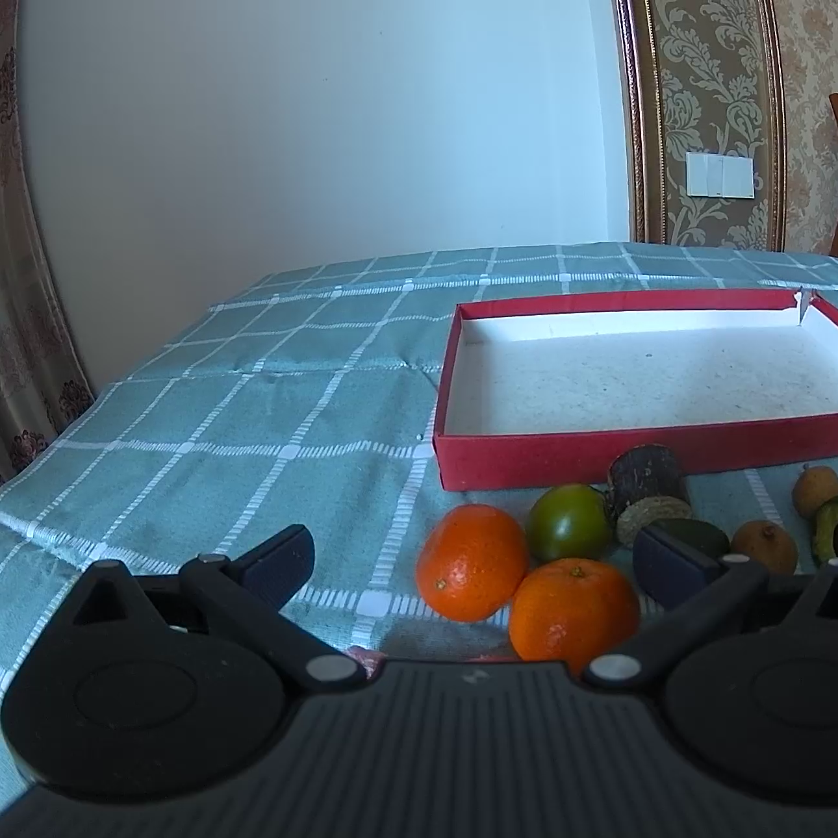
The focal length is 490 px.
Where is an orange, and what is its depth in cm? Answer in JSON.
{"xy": [471, 564], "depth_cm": 15.4}
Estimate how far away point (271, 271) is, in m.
0.851
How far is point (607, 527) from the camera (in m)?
0.181
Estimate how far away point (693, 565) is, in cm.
9.9
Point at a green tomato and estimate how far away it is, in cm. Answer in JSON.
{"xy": [568, 523], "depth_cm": 17.7}
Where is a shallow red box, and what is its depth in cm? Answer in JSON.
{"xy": [550, 385], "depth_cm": 31.4}
